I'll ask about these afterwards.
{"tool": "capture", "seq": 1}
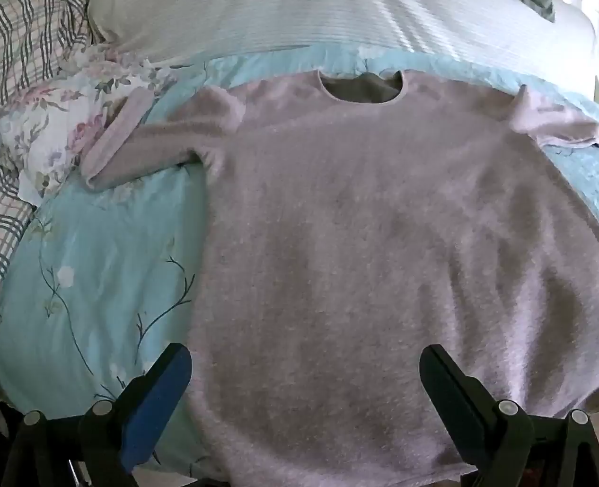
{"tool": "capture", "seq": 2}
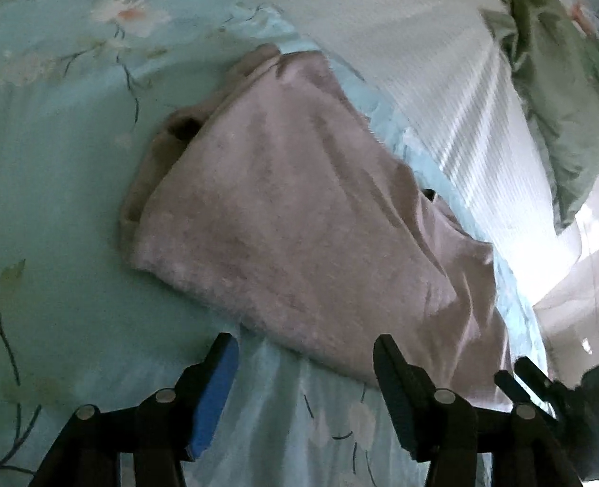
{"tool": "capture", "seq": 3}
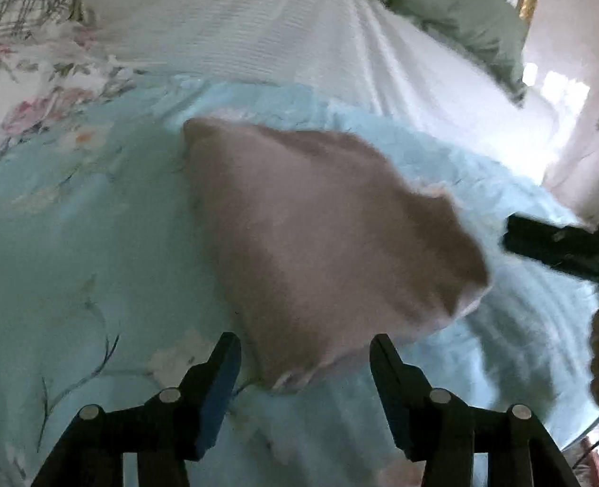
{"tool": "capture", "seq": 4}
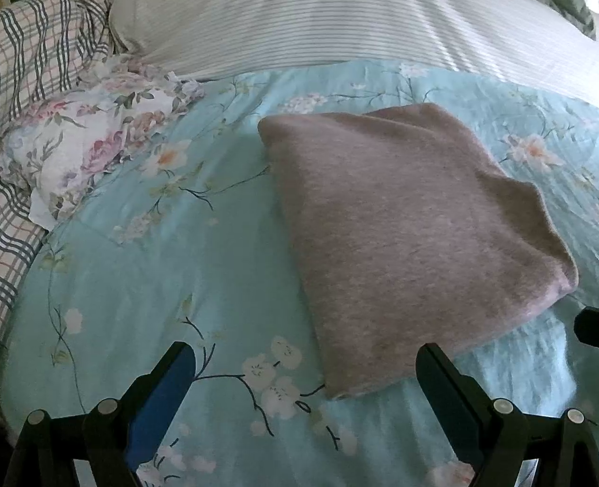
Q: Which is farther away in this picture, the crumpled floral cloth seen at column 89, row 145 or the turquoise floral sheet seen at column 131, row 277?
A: crumpled floral cloth
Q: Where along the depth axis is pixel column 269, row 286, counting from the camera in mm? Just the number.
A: 234
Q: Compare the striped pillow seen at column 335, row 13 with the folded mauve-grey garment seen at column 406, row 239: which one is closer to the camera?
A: folded mauve-grey garment
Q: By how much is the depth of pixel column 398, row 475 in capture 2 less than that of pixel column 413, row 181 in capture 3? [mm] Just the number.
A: 333
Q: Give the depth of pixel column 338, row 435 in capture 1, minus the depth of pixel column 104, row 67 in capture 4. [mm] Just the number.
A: -336
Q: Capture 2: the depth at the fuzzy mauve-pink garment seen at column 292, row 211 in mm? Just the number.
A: 176
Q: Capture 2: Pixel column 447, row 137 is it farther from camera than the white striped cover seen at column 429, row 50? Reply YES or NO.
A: YES.
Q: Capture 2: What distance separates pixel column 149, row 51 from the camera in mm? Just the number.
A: 187
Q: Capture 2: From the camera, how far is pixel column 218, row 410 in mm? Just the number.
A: 79
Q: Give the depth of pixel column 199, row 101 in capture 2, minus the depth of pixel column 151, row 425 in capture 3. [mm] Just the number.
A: 135
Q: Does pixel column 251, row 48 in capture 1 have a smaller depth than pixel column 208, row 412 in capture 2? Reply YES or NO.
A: NO.
